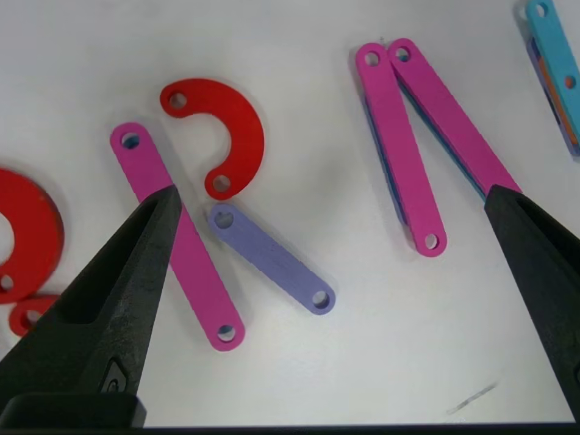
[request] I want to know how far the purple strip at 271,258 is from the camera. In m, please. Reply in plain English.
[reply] Close to 0.221 meters.
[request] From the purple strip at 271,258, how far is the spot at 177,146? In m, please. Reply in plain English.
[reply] Roughly 0.081 meters.
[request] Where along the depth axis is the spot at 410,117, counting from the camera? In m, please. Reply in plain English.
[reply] Roughly 0.240 meters from the viewpoint.
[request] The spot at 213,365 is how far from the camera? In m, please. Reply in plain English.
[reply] Its depth is about 0.221 meters.
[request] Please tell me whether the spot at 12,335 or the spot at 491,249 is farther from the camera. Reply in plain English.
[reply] The spot at 491,249, by depth.
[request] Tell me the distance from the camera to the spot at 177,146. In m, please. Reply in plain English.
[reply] Maybe 0.219 meters.
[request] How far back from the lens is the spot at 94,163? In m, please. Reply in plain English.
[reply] Around 0.212 meters.
